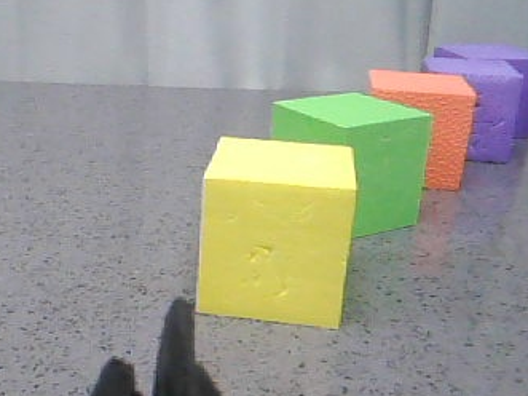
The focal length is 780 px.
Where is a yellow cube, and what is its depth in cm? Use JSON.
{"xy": [279, 200], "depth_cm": 30.7}
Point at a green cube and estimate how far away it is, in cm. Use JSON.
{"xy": [386, 133], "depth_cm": 39.8}
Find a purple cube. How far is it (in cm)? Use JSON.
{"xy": [520, 59], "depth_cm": 58.0}
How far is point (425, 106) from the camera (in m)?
0.471
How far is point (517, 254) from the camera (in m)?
0.401
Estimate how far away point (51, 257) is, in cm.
38.4
